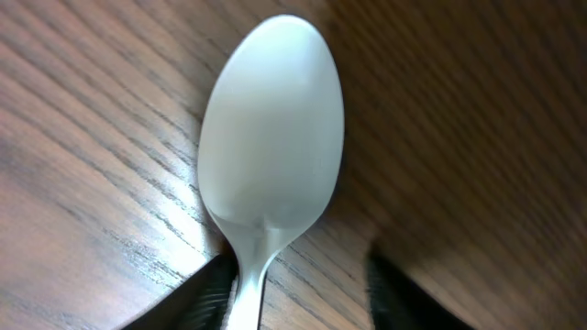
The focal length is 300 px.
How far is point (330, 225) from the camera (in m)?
0.091
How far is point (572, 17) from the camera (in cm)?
7.2
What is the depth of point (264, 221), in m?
0.084
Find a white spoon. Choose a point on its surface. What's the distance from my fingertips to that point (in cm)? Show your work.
Where the fingertips would meet: at (293, 271), depth ≈ 9.5 cm
White spoon: at (273, 126), depth ≈ 7.6 cm
Forward = object depth − fingertip depth = 7.6 − 9.5 = -1.9 cm
Right of the fingertips ≈ -0.5 cm
Down from the fingertips ≈ -4.4 cm
Distance = √(forward² + right² + down²) = √((-1.9)² + (-0.5)² + (-4.4)²) = 4.8 cm
